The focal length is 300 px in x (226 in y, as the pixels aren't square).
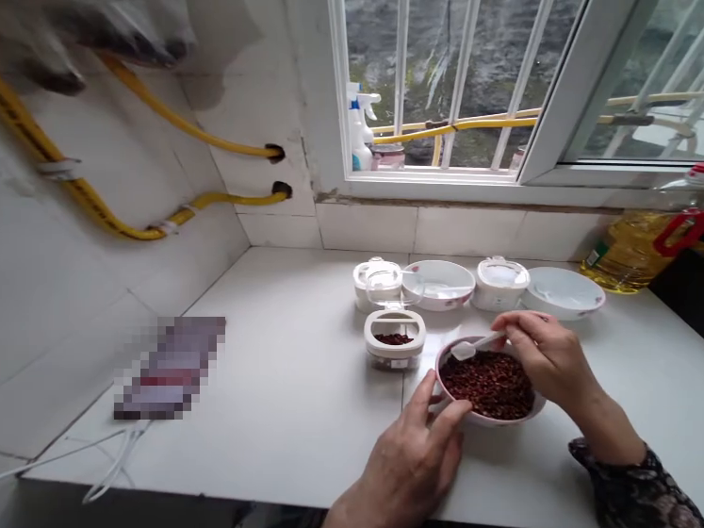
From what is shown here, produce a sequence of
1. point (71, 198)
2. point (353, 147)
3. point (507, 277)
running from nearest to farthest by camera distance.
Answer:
point (71, 198), point (507, 277), point (353, 147)

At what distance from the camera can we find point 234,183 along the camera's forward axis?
1.876 ft

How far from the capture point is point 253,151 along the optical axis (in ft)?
1.633

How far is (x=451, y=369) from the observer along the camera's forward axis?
1.242 feet

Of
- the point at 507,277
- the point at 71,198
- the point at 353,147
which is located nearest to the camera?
the point at 71,198

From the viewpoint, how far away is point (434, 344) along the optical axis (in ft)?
1.472

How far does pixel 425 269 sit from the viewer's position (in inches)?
20.20

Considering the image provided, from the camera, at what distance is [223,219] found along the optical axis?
0.578 meters

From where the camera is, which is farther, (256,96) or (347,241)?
(347,241)

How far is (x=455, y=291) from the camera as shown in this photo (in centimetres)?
50.7

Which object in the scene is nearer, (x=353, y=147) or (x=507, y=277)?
(x=507, y=277)

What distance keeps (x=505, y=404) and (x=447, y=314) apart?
0.660 feet

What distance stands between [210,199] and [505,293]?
20.53 inches

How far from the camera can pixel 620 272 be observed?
492 mm

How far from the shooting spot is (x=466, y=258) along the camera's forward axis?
0.662 meters

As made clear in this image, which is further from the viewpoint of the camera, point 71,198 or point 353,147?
point 353,147

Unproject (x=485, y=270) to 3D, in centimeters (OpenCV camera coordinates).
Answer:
(21.1, 1.4, 44.5)

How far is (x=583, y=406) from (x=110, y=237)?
537 millimetres

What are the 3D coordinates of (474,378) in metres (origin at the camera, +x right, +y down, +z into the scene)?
(0.150, 0.184, 0.358)

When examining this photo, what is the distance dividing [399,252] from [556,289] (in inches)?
12.11

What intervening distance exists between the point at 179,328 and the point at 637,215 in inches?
30.08

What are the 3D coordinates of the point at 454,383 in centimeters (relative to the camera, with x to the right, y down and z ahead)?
(12.5, 19.0, 35.8)

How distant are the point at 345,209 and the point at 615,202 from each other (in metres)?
0.499
